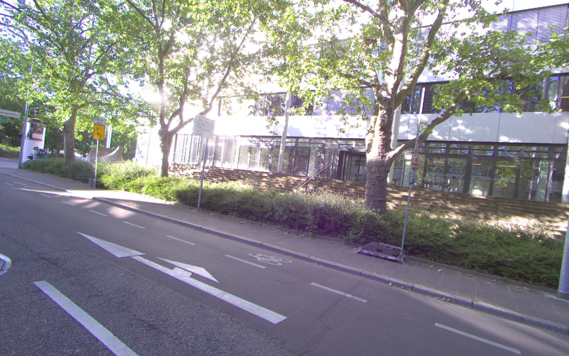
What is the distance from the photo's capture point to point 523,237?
7.40 meters

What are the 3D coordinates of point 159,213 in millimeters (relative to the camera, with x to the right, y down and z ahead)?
(-4379, 927, 10118)

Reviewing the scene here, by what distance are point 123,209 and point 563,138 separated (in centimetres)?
2159

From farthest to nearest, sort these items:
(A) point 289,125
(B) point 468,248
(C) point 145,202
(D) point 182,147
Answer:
(D) point 182,147 → (A) point 289,125 → (C) point 145,202 → (B) point 468,248

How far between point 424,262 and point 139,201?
1091 cm

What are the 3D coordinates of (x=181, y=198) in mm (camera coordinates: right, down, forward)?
(-4408, 515, 12342)

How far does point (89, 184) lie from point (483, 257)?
1821 centimetres

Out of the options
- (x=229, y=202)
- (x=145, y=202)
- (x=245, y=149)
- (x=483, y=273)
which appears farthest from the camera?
(x=245, y=149)

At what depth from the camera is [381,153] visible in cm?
863

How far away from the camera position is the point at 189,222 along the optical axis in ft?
30.2

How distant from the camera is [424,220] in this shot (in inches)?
326

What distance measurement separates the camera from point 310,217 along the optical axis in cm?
859

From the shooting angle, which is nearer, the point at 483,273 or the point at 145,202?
the point at 483,273

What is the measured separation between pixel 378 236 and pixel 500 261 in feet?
8.83

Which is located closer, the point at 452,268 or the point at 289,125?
the point at 452,268

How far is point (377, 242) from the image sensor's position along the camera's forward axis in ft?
26.8

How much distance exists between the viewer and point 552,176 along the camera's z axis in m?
16.5

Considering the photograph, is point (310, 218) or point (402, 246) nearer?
point (402, 246)

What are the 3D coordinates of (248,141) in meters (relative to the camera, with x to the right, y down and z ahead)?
(-3.65, -4.20, 28.42)

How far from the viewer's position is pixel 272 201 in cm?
968

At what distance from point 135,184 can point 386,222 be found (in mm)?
11476

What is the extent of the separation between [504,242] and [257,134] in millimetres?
21434

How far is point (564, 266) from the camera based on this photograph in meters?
5.96
